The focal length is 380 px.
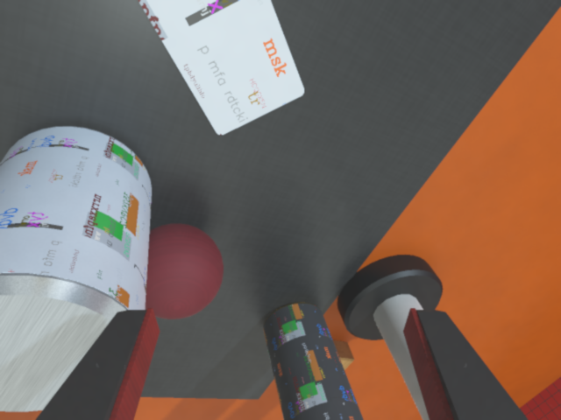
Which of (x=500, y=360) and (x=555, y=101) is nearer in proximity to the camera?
(x=555, y=101)

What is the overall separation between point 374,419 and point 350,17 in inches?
19.85

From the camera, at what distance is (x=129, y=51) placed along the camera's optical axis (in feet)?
0.590

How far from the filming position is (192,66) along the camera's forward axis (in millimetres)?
190

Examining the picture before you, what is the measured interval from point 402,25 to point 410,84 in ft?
0.112

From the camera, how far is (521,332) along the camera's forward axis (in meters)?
0.457

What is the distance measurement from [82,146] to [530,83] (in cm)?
26.4

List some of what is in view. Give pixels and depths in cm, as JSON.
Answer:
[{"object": "ball", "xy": [181, 270], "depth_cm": 20.5}, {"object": "card", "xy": [228, 56], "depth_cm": 19.1}, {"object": "can", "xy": [66, 254], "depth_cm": 12.6}]

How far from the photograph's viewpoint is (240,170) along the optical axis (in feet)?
0.763

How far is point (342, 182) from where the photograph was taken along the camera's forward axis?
0.841ft

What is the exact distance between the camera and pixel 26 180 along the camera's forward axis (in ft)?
0.493

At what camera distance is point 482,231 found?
324mm

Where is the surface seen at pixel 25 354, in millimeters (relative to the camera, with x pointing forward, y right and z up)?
(128, -85, -48)

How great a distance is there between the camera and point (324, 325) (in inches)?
12.26

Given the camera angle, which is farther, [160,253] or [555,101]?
[555,101]

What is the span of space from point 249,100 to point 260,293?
0.160 meters

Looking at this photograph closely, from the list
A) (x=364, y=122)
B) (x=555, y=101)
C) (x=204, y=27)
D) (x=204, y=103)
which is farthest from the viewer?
(x=555, y=101)

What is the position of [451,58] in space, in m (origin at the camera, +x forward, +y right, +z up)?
(0.220, 0.098, 0.087)
